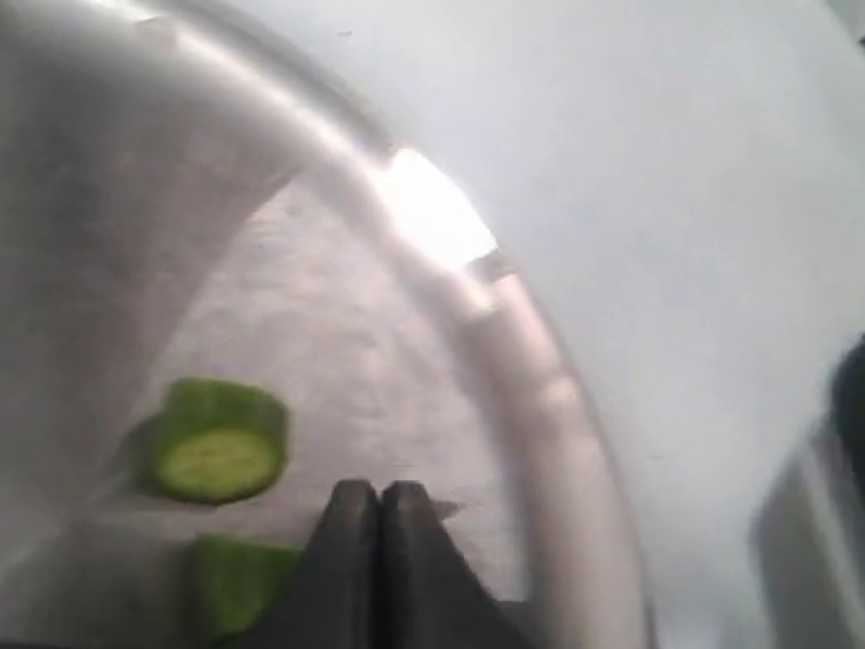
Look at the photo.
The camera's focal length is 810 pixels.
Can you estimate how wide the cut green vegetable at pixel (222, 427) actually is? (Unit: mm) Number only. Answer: 24
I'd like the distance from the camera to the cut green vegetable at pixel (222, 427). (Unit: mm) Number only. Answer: 149
